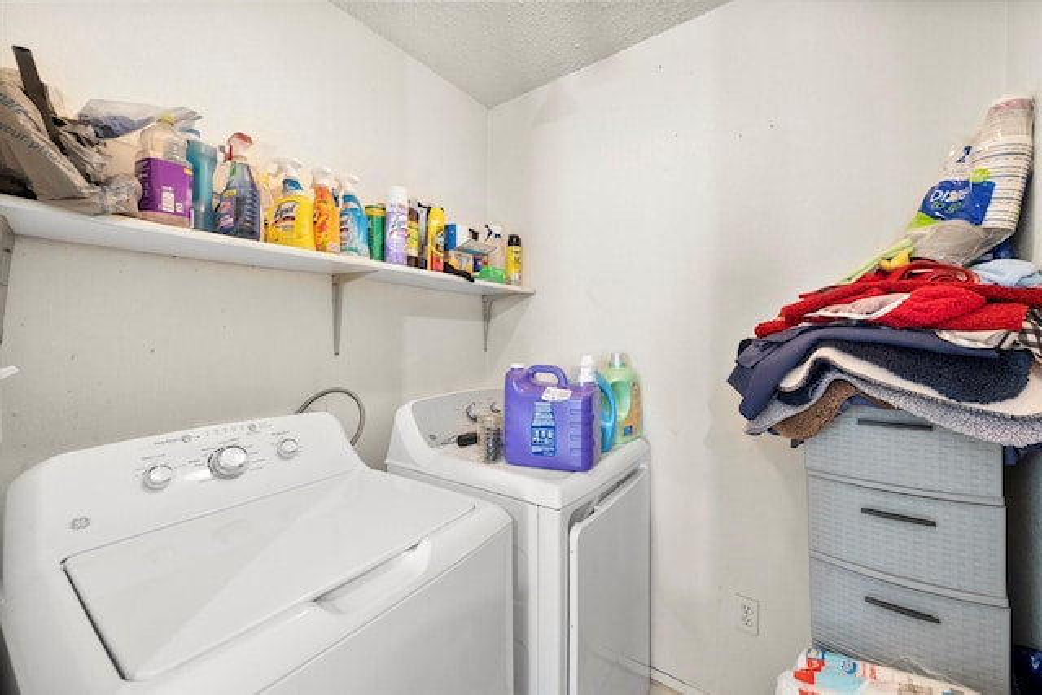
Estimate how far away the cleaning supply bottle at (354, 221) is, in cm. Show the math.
Edge pixels: (352, 175), (355, 255)
Actual size ≈ 25.3 cm
Size in pixels = √((355 − 352)² + (255 − 175)²) = 80 px
Focal length ≈ 420 px
Depth = focal length × actual size / size in pixels = 420 × 25.3 / 80 = 132.8 cm
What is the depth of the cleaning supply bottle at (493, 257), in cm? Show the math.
Edge pixels: (499, 226), (491, 281)
Actual size ≈ 25.6 cm
Size in pixels = √((499 − 491)² + (281 − 226)²) = 56 px
Depth = focal length × actual size / size in pixels = 420 × 25.6 / 56 = 192.0 cm
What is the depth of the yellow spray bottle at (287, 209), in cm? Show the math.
Edge pixels: (295, 162), (281, 245)
Actual size ≈ 24.0 cm
Size in pixels = √((295 − 281)² + (245 − 162)²) = 84 px
Depth = focal length × actual size / size in pixels = 420 × 24.0 / 84 = 120.0 cm
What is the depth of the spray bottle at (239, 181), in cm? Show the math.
Edge pixels: (238, 132), (238, 237)
Actual size ≈ 27.7 cm
Size in pixels = 237 − 132 = 105 px
Depth = focal length × actual size / size in pixels = 420 × 27.7 / 105 = 110.8 cm
